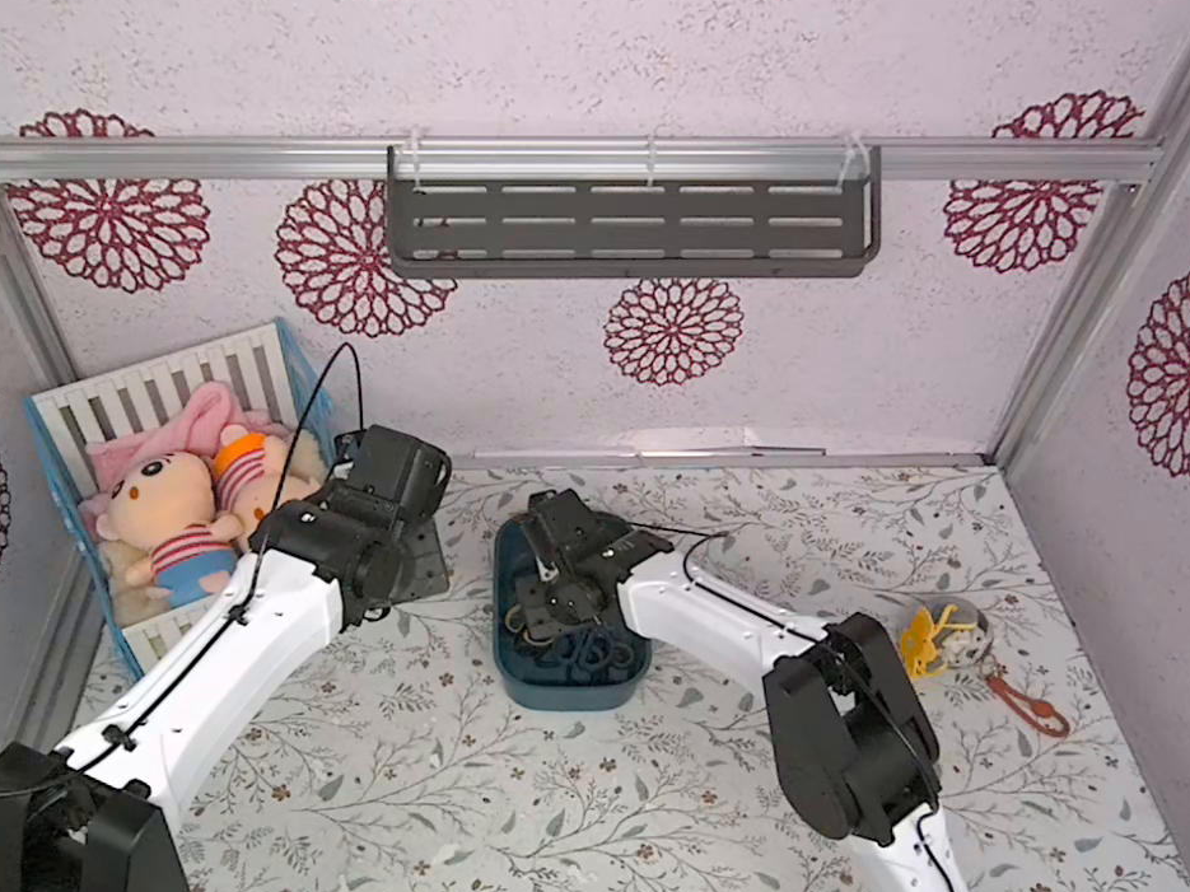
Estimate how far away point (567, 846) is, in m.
0.917
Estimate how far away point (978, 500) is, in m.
1.209
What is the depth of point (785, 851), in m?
0.911
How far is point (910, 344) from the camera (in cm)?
117.9
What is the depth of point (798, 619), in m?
0.662
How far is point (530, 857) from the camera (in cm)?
90.8
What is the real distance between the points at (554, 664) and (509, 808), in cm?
16.5
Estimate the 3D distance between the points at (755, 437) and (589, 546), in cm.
53.2
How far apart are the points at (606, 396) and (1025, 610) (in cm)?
56.1
